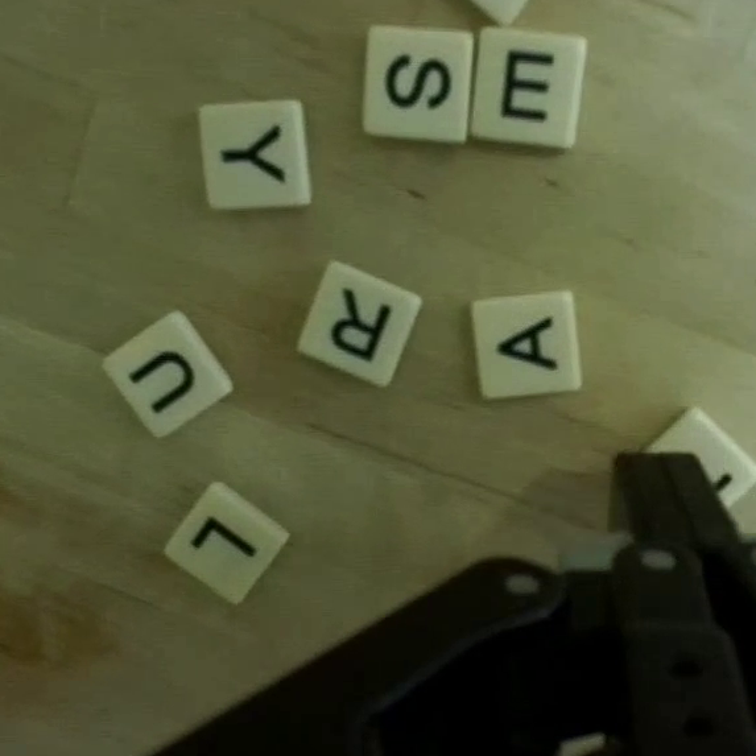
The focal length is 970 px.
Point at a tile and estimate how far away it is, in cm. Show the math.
Pixel: (168, 372)
Endpoints: (139, 333), (196, 414)
Size in the image = √((196 − 139)² + (414 − 333)²) = 99 px
Actual size ≈ 1.9 cm
Depth = focal length × actual size ÷ size in the image = 970 × 1.9 ÷ 99 = 18.6 cm
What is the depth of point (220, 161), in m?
0.18
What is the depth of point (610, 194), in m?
0.18
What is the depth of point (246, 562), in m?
0.19
